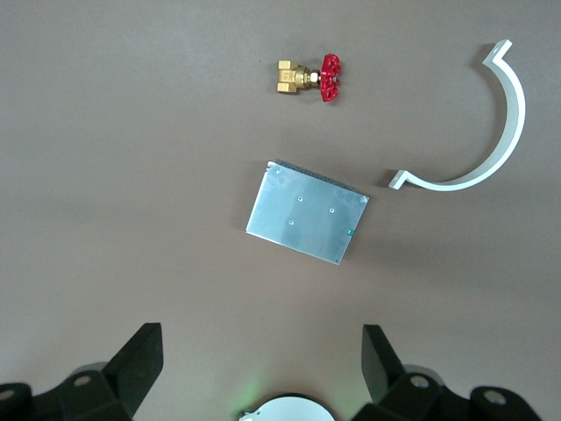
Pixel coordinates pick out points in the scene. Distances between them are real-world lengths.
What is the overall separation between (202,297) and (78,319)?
0.711 ft

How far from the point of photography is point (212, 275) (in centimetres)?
50.5

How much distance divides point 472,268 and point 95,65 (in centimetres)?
56.8

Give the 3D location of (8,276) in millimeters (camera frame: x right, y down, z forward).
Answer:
(-436, 99, 534)

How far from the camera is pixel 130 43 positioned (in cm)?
41.7

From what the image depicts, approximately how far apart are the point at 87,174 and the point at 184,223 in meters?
0.15

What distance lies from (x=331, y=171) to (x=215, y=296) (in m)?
0.26

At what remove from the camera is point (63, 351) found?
0.57m

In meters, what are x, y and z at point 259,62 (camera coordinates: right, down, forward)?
(-0.030, -0.184, 0.412)

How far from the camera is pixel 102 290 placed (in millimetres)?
529

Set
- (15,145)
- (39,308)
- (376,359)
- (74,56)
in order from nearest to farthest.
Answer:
1. (376,359)
2. (74,56)
3. (15,145)
4. (39,308)

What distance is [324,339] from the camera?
52.2 centimetres

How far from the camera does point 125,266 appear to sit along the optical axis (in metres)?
0.51

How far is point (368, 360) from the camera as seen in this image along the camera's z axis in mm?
140

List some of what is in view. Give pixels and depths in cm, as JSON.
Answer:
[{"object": "red-handled brass valve", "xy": [310, 77], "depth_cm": 38.9}, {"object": "white curved clamp", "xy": [511, 137], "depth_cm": 39.5}, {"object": "grey metal box", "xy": [305, 210], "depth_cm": 42.3}]

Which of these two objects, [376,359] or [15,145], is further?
[15,145]

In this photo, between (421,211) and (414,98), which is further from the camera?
(421,211)

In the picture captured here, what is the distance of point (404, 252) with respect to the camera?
0.47 meters
